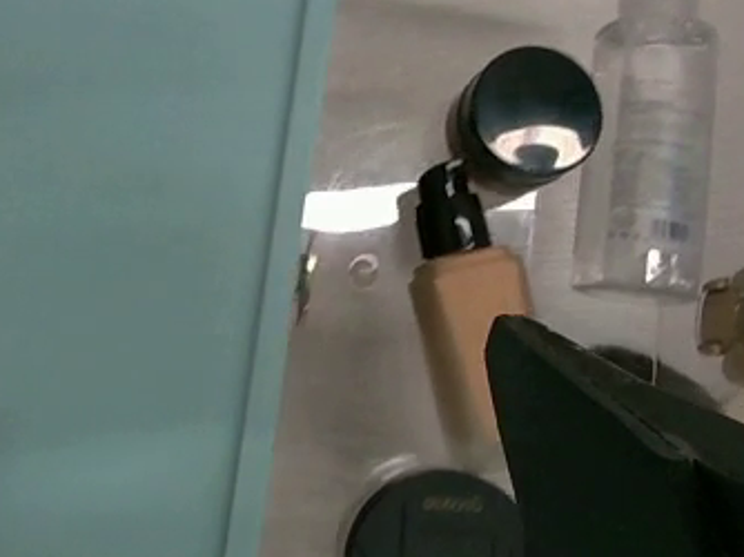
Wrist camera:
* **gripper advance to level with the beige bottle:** 84 millimeters.
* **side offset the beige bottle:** Right 67 millimeters.
